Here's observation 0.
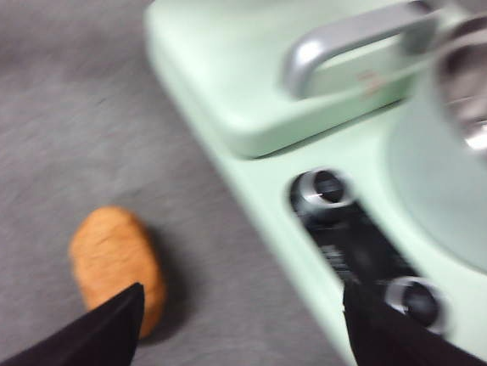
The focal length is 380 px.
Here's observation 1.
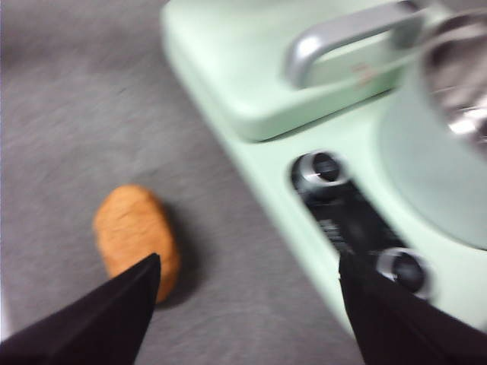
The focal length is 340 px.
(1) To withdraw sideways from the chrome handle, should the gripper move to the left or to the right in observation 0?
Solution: left
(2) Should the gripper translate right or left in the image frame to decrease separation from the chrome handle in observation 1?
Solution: right
